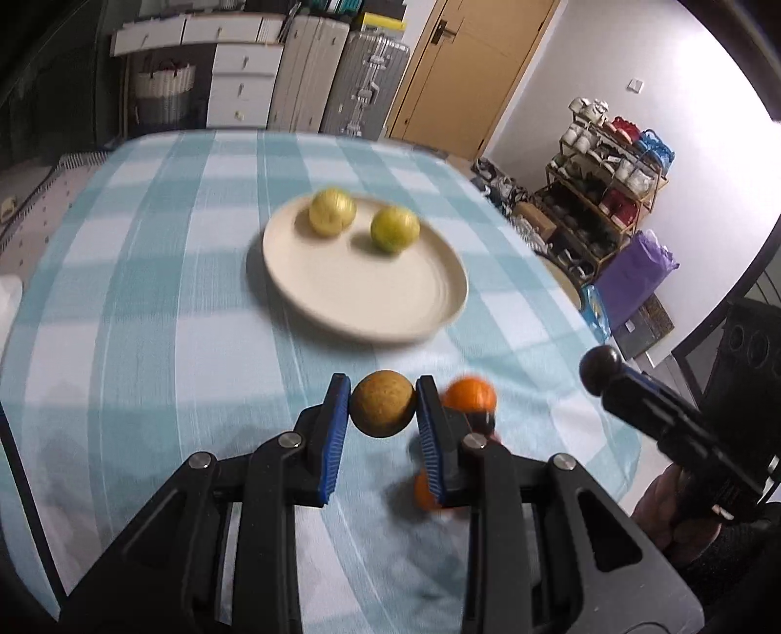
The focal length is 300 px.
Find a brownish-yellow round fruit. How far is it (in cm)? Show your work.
Pixel: (383, 405)
Endpoints: (358, 429), (407, 379)
Span in the image = sqrt((407 - 358)^2 + (429 - 379)^2) = 70 px
Actual span: about 2.8 cm
Depth = focal length * actual span / span in the image = 300 * 2.8 / 70 = 12.0 cm
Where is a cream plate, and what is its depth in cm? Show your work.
Pixel: (363, 292)
Endpoints: (267, 222), (457, 314)
Span in the image = sqrt((457 - 267)^2 + (314 - 222)^2) = 211 px
Actual span: about 19.4 cm
Depth = focal length * actual span / span in the image = 300 * 19.4 / 211 = 27.6 cm
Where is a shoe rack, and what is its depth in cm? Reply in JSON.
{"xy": [606, 194], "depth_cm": 124.2}
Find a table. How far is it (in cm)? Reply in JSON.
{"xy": [145, 317], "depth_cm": 18.2}
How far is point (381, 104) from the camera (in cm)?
139.5
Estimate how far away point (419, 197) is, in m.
0.452
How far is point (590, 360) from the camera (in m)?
0.111
